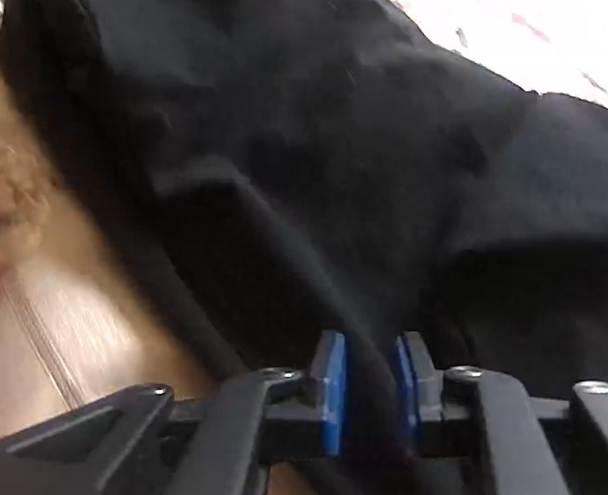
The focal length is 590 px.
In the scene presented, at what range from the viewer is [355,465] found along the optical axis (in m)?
0.178

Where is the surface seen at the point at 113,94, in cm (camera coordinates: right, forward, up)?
(-7.8, 22.4, 6.0)

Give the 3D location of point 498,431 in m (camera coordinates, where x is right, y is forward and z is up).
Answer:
(0.026, 0.075, -0.025)

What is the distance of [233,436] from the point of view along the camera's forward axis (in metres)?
0.078

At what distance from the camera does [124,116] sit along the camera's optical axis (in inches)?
8.74

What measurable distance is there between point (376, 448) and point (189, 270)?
0.090 meters

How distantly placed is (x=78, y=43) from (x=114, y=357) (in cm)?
13.3

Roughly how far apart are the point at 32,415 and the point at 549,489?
0.186m

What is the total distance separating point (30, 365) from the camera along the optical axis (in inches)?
8.01

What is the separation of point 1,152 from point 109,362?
123 mm

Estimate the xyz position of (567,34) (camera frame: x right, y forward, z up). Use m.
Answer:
(0.201, 0.402, 0.164)

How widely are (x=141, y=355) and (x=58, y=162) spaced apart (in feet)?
0.305

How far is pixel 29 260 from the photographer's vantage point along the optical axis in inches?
9.02

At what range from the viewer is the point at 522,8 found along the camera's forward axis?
415 mm

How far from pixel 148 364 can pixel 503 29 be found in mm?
337

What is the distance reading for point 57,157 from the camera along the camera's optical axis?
0.797 ft

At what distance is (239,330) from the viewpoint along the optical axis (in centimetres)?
20.3

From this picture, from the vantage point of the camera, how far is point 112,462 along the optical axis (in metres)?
0.071
